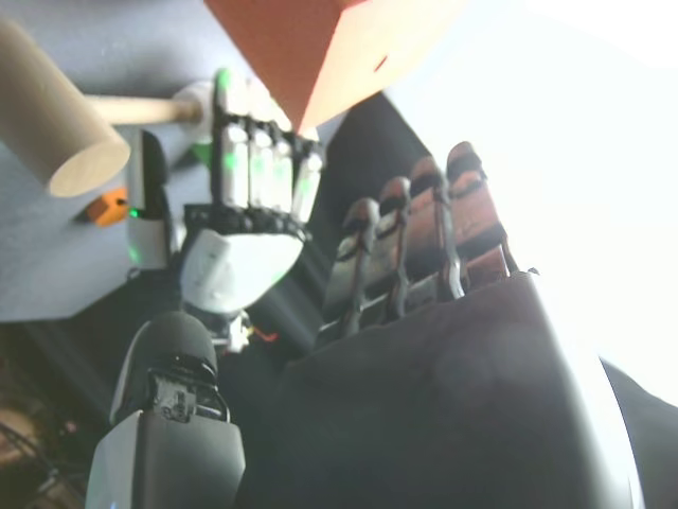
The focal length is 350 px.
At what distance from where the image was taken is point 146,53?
223 millimetres

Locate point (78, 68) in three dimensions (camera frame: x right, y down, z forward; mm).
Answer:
(-165, -118, 198)

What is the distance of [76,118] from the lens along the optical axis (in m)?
0.153

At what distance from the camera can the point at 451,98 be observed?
611mm

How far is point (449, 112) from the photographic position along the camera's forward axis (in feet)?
2.065

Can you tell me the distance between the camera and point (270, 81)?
0.653 ft

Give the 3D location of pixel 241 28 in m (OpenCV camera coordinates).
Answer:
(-0.066, -0.132, 0.188)

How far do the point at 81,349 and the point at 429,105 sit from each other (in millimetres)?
855

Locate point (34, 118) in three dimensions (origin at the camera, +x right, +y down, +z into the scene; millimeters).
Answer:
(-141, -66, 146)

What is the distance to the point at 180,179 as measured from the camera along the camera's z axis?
439 mm

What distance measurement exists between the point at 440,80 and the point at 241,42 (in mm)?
490

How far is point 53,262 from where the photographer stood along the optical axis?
0.406 metres

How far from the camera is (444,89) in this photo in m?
0.605

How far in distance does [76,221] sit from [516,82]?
0.627 meters

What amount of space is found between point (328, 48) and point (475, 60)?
517 millimetres

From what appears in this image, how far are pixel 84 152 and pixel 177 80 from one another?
5.86 inches

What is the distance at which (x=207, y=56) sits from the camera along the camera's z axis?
10.47 inches

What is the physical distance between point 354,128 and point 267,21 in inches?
23.11
